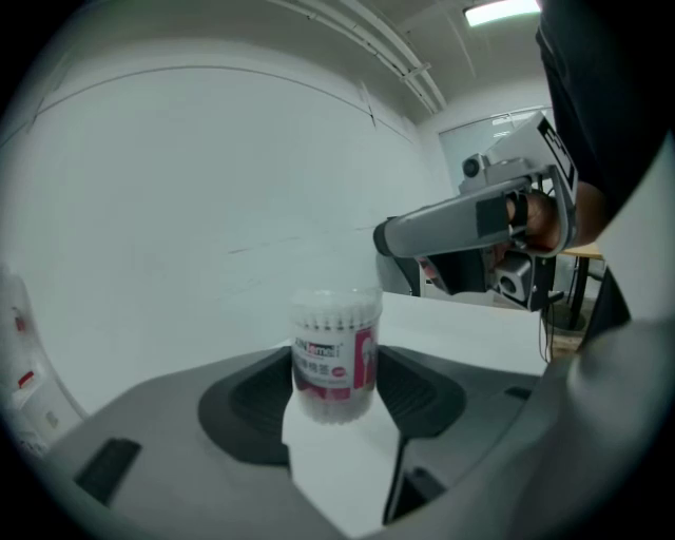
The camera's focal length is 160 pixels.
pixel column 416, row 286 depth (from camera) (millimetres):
1022
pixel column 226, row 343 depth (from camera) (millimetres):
538
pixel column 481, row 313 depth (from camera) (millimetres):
360
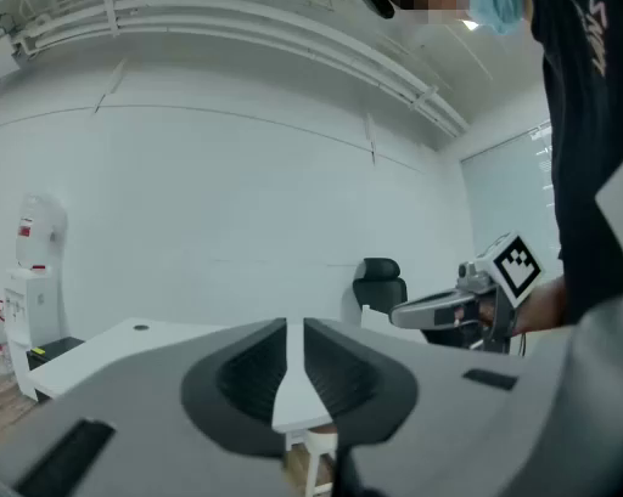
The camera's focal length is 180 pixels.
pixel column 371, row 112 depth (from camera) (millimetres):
1737
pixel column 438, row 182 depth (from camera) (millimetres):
2134
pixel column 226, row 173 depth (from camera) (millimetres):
1063
